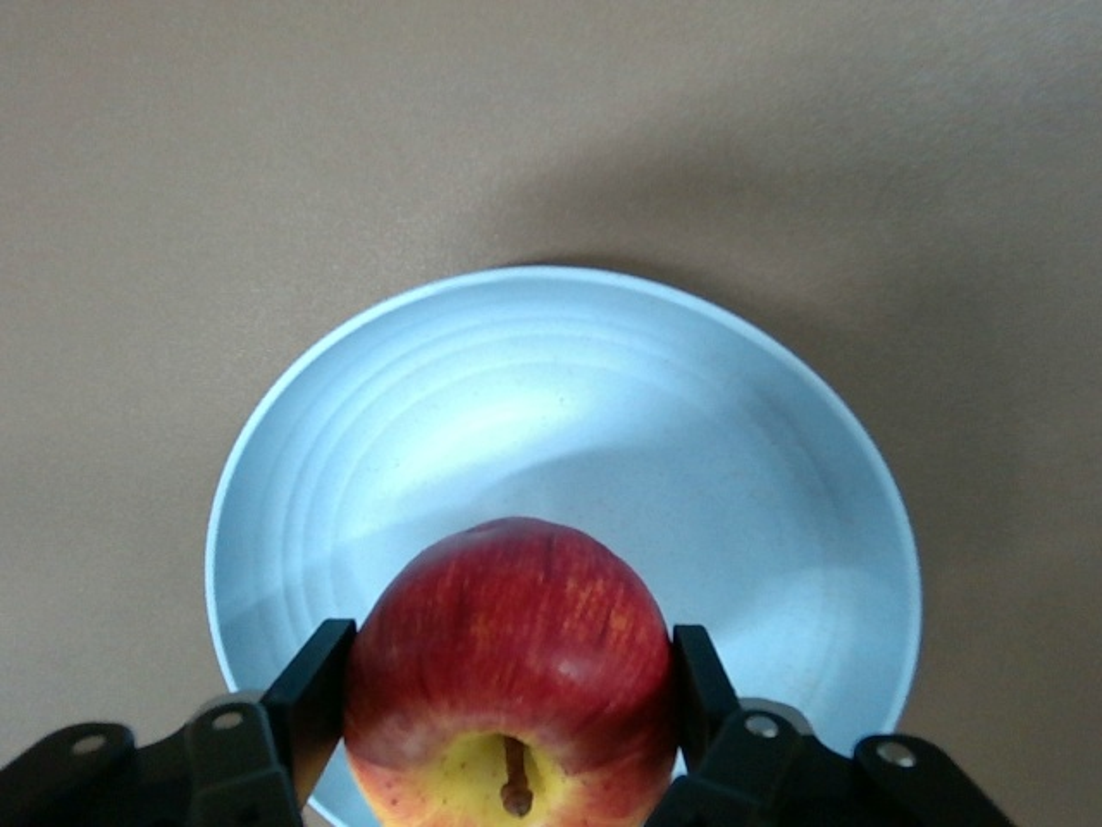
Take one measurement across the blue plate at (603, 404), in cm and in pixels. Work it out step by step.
Physical size ≈ 18.3 cm
Edge pixels: (227, 461), (909, 529)
Size in pixels = √((909 - 227)² + (529 - 461)²) = 685 px
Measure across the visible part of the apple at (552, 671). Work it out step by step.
Physical size ≈ 6.3 cm
Edge pixels: (346, 671), (672, 671)
Size in pixels = 672 - 346 = 326 px
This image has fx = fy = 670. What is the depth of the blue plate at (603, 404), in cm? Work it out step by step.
Depth = focal length · physical size / size in pixels = 670 · 18.3 / 685 = 17.9 cm
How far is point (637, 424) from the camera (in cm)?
19.1
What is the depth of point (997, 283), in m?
0.177
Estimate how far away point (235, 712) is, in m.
0.113
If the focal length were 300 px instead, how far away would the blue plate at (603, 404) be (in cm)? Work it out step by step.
Depth = focal length · physical size / size in pixels = 300 · 18.3 / 685 = 8.0 cm
